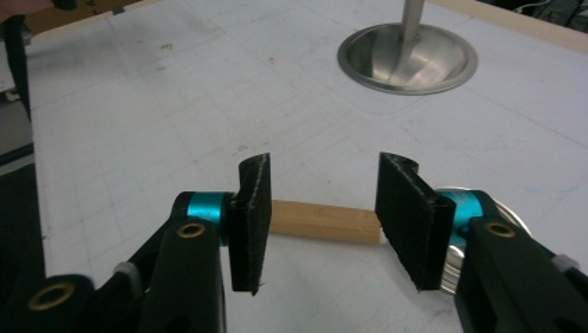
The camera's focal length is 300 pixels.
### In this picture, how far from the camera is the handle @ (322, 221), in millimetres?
Roughly 189 millimetres.

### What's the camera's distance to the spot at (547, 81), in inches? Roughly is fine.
Roughly 11 inches.

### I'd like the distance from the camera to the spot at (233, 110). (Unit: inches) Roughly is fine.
Roughly 12 inches.

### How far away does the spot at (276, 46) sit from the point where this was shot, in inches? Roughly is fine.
Roughly 15 inches.

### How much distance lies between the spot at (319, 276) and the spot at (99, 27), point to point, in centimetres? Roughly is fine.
Roughly 52 centimetres.

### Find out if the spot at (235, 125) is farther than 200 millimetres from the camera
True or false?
True.

